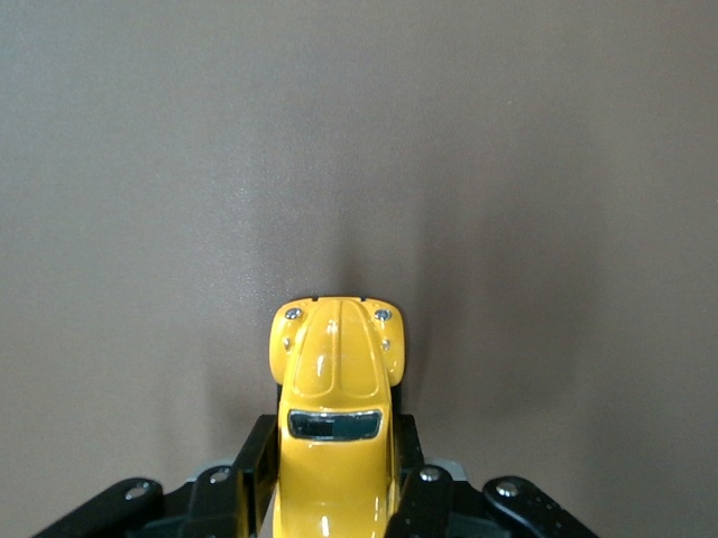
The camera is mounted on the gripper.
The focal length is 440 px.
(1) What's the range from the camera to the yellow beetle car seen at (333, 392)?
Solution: 137 millimetres
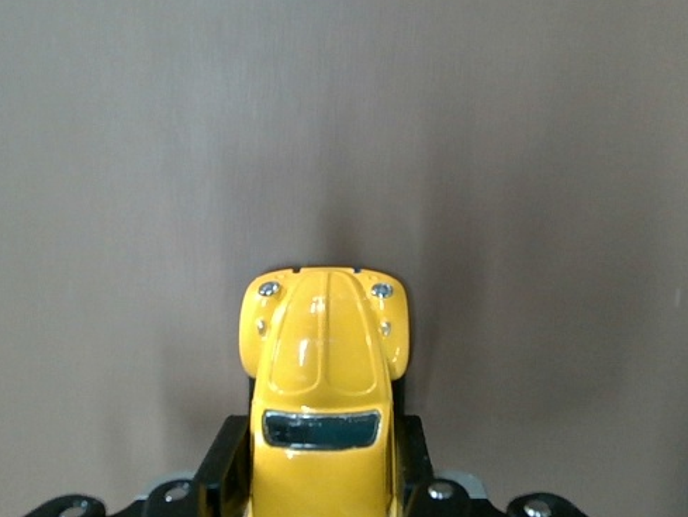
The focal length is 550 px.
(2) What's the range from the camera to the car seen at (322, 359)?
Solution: 143 millimetres
